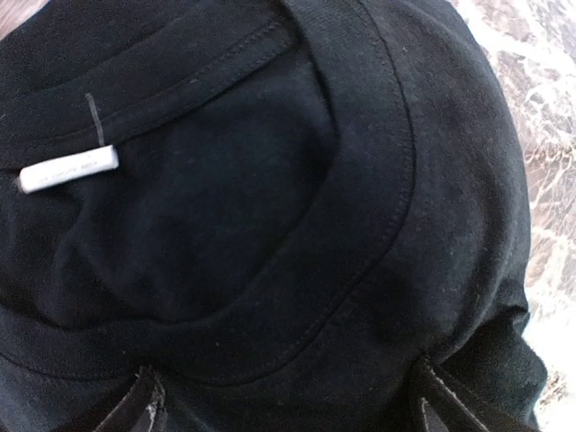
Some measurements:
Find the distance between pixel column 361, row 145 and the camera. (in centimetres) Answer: 8.7 cm
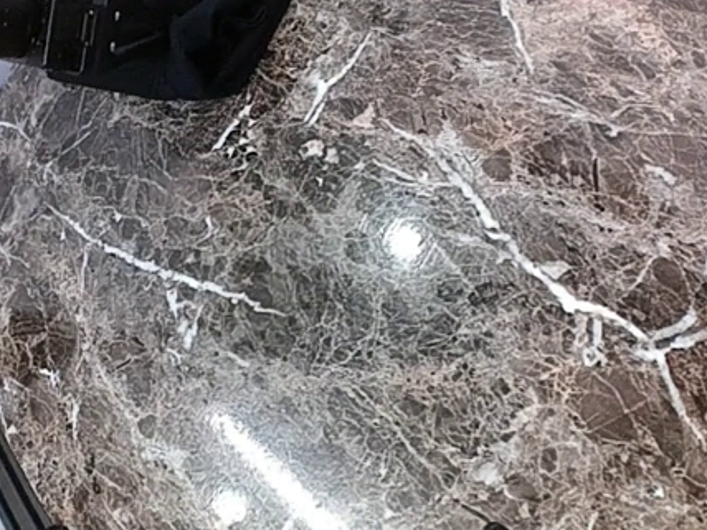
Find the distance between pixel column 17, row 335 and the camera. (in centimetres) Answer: 42.3 cm
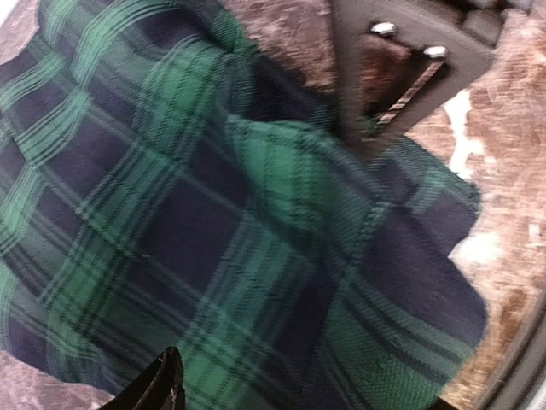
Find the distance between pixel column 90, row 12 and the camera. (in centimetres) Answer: 14.7 cm
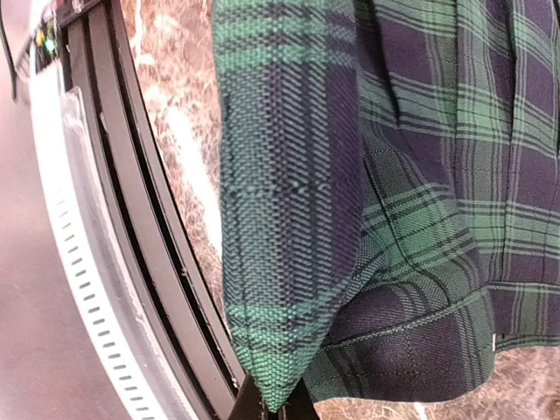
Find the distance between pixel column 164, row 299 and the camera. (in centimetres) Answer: 20.9 cm
